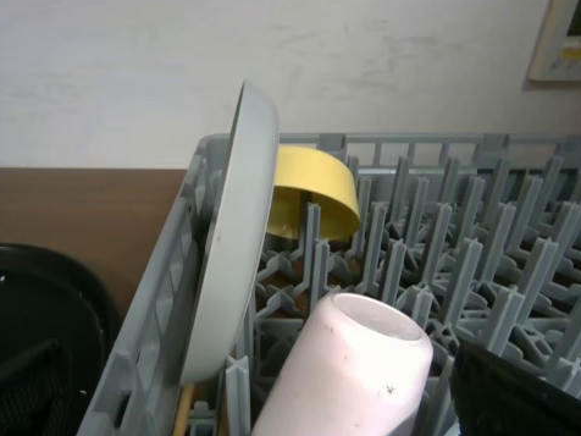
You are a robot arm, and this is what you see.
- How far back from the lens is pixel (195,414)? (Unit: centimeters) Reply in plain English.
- I'd say 24.4 cm.
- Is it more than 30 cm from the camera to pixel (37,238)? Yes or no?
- yes
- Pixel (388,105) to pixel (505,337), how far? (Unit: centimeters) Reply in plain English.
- Approximately 41.6 cm.
